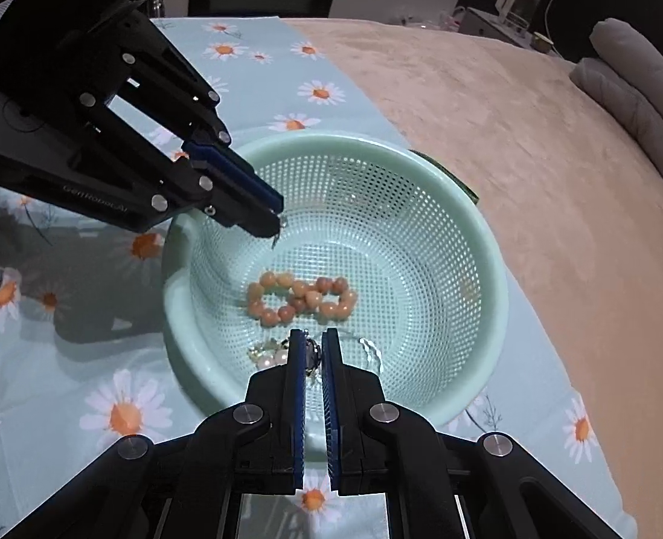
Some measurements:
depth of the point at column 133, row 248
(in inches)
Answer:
roughly 10.1 in
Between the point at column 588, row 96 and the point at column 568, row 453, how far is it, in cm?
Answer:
roughly 116.5 cm
